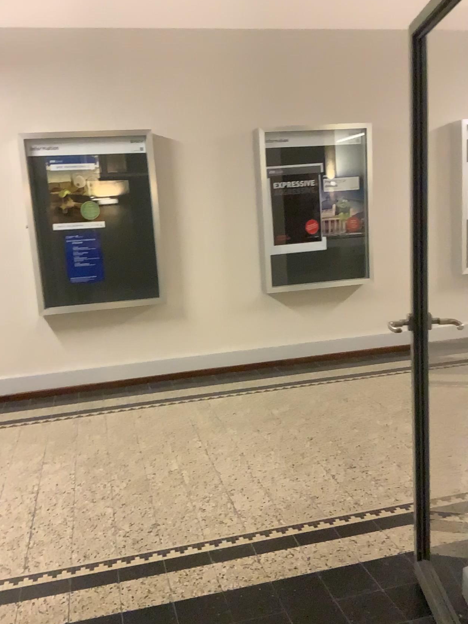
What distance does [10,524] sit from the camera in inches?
118

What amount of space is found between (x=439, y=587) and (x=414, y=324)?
940 mm

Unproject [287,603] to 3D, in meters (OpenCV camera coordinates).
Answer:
(0.20, 1.12, 2.31)

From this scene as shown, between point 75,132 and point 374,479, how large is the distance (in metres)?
3.61

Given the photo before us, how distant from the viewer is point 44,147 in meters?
4.98

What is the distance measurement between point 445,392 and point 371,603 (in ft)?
4.91

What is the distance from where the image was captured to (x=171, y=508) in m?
3.09

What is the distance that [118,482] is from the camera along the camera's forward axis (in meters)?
3.42

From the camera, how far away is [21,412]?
4.75 meters

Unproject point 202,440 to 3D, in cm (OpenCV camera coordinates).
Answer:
(-21, 85, 400)

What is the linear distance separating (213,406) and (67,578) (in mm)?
2226

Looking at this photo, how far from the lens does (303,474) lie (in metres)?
3.41

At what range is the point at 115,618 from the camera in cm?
229

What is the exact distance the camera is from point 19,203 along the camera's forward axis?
16.2 feet

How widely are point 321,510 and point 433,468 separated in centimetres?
60

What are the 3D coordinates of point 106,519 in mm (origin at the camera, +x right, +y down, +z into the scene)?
(-634, 1033, 3006)

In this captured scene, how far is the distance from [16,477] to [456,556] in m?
2.46

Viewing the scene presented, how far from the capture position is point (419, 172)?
212 cm
